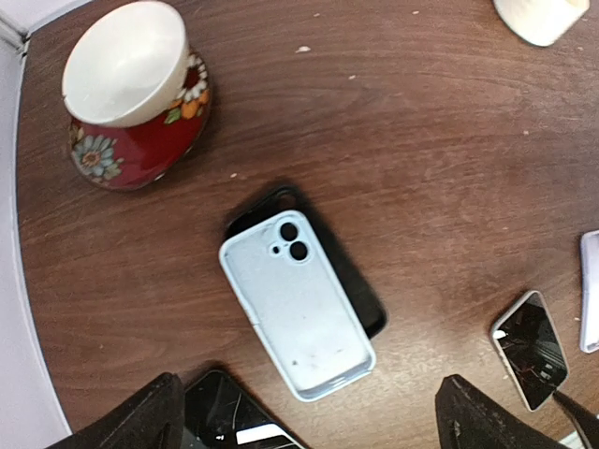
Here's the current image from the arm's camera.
Looking through the camera, the spot at column 534, row 68 is about 11 in away.
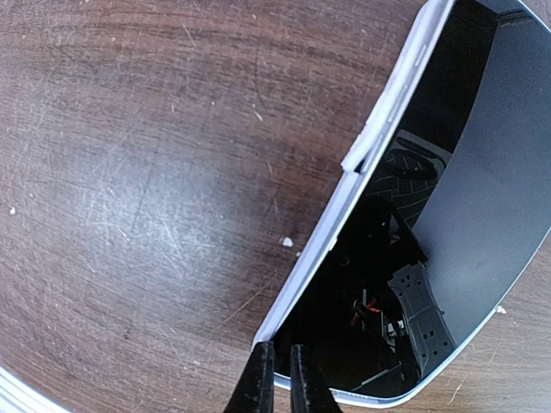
Looking through the camera, the spot at column 514, row 296 is about 4 in away.
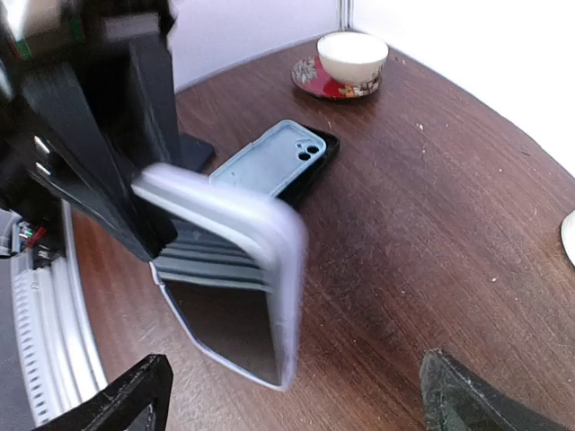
Looking through the camera, the spot at column 281, row 162 is about 15 in away.
